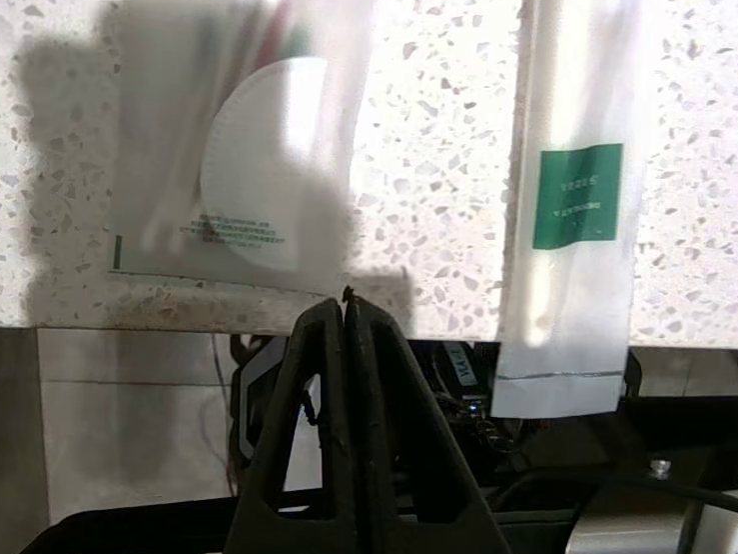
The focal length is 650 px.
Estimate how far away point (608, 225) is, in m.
0.195
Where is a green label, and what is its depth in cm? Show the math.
Position in the image: (580, 173)
Edges: (574, 242), (581, 149)
Apparent size = √((581 − 574)² + (242 − 149)²) = 93 px
Physical size ≈ 2.7 cm
Depth = focal length × physical size ÷ apparent size = 650 × 2.7 ÷ 93 = 18.9 cm
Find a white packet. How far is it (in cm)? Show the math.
Position in the image: (557, 376)
Edges: (519, 195), (639, 207)
Apparent size = √((639 − 519)² + (207 − 195)²) = 121 px
Physical size ≈ 3.7 cm
Depth = focal length × physical size ÷ apparent size = 650 × 3.7 ÷ 121 = 19.9 cm
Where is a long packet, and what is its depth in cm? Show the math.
Position in the image: (243, 53)
Edges: (120, 118), (351, 139)
Apparent size = √((351 − 120)² + (139 − 118)²) = 232 px
Physical size ≈ 6.5 cm
Depth = focal length × physical size ÷ apparent size = 650 × 6.5 ÷ 232 = 18.2 cm
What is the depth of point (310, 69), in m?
0.177
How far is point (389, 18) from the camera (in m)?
0.178
